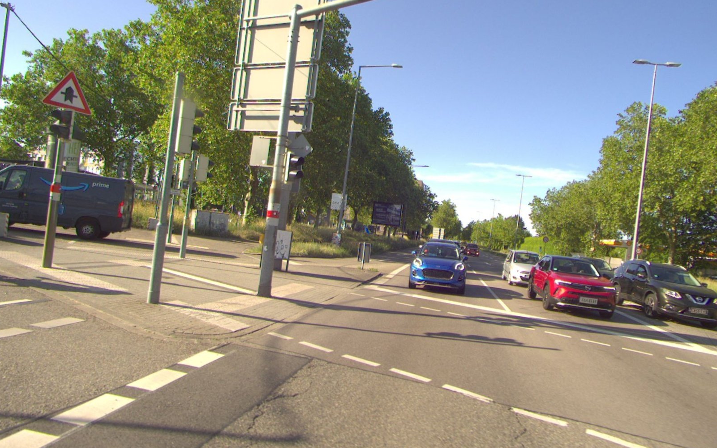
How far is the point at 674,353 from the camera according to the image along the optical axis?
27.0 ft

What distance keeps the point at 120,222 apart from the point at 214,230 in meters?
10.7

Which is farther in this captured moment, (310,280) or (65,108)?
(310,280)

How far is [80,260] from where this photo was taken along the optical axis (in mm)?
10830

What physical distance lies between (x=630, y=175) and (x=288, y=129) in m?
43.6

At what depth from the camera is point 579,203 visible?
66548mm

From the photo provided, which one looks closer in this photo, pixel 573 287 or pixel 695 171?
pixel 573 287

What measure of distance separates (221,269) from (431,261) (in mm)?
6279

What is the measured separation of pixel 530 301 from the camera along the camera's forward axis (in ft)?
46.0

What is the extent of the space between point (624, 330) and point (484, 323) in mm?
3944

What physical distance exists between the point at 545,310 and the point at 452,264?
9.71 ft

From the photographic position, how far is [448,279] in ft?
43.8

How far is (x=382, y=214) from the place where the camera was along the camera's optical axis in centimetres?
5679

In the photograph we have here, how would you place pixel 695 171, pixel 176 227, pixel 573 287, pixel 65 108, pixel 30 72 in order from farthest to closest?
pixel 30 72 > pixel 695 171 > pixel 176 227 > pixel 573 287 > pixel 65 108

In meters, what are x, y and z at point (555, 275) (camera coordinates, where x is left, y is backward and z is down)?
(-5.52, -12.09, 1.38)

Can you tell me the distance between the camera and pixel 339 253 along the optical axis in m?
26.5

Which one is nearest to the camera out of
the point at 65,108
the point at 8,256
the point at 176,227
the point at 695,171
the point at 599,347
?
the point at 599,347

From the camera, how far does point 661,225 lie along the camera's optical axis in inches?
1918

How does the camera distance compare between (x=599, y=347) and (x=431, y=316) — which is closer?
(x=599, y=347)

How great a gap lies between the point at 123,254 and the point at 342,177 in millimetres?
22501

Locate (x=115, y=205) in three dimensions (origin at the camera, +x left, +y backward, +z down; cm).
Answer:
(846, -1582, -61)

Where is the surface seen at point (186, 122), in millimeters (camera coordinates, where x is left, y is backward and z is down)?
(2749, -7207, -1552)

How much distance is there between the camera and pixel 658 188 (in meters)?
38.5
